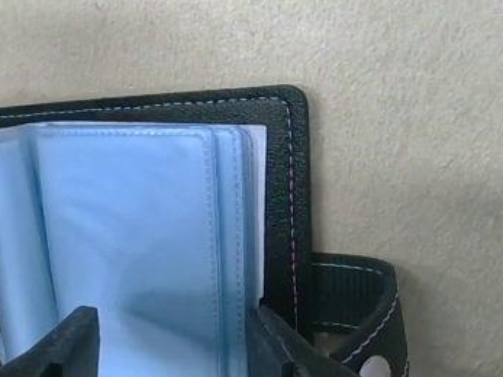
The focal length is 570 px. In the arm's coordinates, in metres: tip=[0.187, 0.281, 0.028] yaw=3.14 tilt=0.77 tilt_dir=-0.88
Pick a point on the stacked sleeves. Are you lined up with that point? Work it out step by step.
Stacked sleeves: pixel (139, 253)
Where the gripper would land if lowered straight down: (179, 313)
Gap right in the image ≈ -0.012 m
Gap up in the image ≈ 0.015 m
Image right, in the arm's axes = (cos(yaw), sin(yaw)) = (cos(3.14), sin(3.14)) = (-1.000, 0.002)
Image up, in the arm's axes = (-sin(yaw), cos(yaw)) = (-0.002, -1.000)
Move = gap right * image right + gap up * image up = -0.012 * (-1.000, 0.002) + 0.015 * (-0.002, -1.000) = (0.012, -0.015) m
New position = tip + move = (0.187, 0.281) + (0.012, -0.015) = (0.199, 0.266) m
Distance to move = sqrt(0.012^2 + (-0.015)^2) = 0.019 m
Lined up (within 0.02 m)? 0.019 < 0.02, so yes
